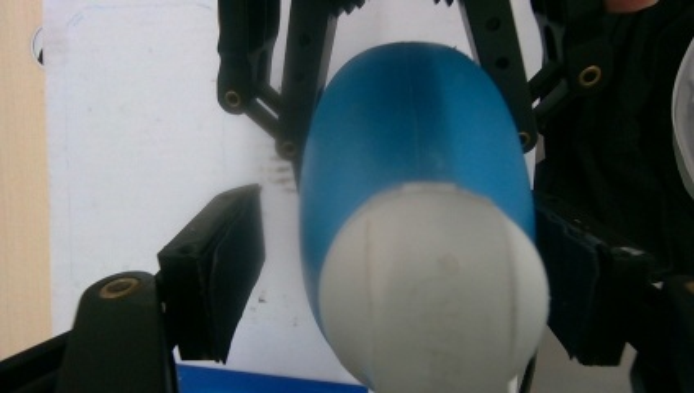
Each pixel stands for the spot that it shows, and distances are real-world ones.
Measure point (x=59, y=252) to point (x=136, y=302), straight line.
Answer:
414 millimetres
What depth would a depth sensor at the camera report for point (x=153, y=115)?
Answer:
365 millimetres
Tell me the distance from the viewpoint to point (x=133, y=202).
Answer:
374 millimetres
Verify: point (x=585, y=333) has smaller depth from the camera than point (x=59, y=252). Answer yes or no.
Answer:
Yes
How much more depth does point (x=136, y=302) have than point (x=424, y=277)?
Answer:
29 millimetres
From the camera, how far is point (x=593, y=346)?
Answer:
83 millimetres
